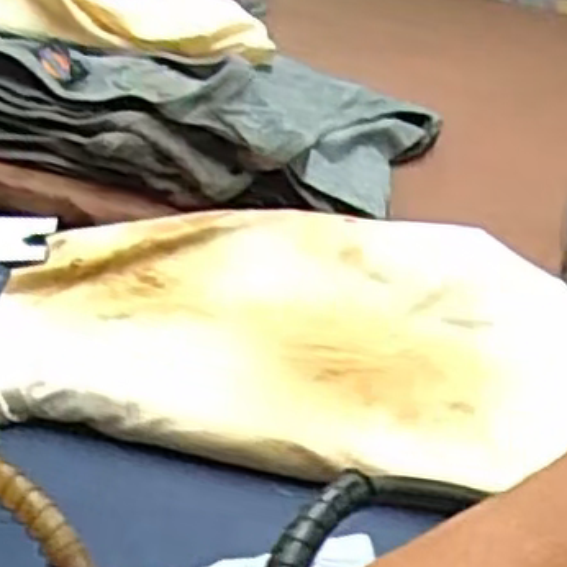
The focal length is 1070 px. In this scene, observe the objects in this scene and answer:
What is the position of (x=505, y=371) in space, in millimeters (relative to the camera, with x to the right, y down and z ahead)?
(139, 55, 670)

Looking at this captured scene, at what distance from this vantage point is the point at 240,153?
0.779m

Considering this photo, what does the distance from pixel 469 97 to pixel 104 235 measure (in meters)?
0.779

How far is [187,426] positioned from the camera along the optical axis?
573 millimetres

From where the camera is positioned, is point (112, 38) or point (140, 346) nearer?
point (140, 346)

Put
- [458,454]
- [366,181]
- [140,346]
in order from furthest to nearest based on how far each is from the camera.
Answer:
[366,181] → [140,346] → [458,454]

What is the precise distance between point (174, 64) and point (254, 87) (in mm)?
113

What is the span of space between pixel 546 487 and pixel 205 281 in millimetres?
479

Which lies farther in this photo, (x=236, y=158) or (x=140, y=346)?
(x=236, y=158)

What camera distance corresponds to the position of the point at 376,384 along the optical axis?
628mm

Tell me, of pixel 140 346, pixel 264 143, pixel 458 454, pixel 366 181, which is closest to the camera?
pixel 458 454

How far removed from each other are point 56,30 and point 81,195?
0.598 ft

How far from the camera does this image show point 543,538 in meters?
0.230

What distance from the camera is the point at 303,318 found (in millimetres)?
683

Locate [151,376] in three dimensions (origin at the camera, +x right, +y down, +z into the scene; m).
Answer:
(-0.074, 0.052, 0.599)

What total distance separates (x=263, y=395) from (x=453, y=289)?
18.9 centimetres

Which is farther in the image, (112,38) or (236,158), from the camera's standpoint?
(112,38)

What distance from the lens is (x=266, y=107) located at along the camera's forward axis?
2.536 ft

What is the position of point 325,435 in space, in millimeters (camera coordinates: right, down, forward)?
(22, 80, 568)

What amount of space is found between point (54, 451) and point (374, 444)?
0.172 meters

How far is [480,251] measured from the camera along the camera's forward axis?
0.730 m

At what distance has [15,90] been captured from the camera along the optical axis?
83.1 centimetres

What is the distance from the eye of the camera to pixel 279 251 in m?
0.739
